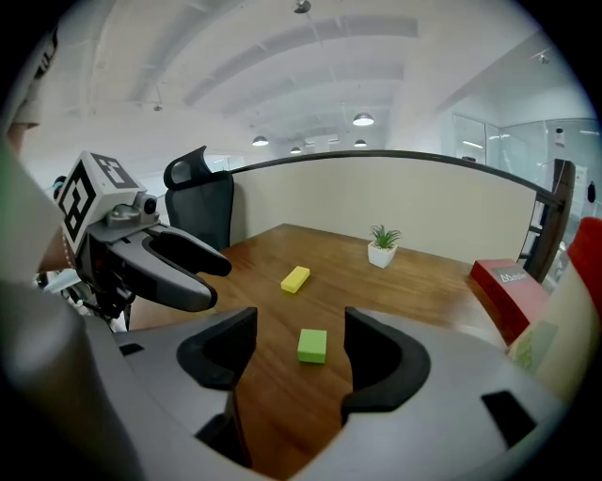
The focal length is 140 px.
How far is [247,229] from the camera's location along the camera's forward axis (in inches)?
29.13

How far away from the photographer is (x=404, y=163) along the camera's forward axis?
0.377m

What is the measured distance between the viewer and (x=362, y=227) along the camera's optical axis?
0.501 metres

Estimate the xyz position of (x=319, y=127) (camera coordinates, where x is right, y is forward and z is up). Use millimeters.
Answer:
(720, 4336, 4009)

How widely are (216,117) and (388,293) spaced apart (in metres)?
5.551

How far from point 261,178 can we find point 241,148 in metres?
5.175

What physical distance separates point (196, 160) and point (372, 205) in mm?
779

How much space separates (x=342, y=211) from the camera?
0.507 meters

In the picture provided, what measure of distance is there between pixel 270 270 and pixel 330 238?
0.226m

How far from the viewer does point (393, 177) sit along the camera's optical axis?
406mm

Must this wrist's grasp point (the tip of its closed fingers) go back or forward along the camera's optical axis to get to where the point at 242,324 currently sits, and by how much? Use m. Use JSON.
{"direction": "back", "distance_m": 0.038}

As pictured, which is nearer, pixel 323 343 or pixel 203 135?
pixel 323 343

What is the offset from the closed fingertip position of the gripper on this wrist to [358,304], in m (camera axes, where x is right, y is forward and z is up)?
(0.104, 0.103, -0.057)

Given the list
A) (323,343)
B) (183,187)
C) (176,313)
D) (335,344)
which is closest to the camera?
(323,343)

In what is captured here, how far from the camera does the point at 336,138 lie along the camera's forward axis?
15.031 feet

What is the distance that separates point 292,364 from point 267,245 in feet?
1.145

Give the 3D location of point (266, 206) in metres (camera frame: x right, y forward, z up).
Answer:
(-0.152, 0.640, 0.148)

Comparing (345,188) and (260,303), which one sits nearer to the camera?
(260,303)

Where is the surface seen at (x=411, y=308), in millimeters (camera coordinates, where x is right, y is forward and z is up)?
(182, 180, -115)

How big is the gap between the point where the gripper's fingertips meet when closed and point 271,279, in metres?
0.196

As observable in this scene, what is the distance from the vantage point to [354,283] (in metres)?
0.257

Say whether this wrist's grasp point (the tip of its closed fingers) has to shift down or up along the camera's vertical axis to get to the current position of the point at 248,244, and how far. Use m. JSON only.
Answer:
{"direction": "up", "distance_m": 0.030}

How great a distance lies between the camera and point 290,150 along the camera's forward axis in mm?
5463

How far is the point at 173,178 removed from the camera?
58.2 centimetres

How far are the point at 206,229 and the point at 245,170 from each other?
348 millimetres

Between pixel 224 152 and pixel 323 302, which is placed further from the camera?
pixel 224 152

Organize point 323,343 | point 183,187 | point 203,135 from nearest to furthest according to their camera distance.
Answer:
point 323,343 → point 183,187 → point 203,135
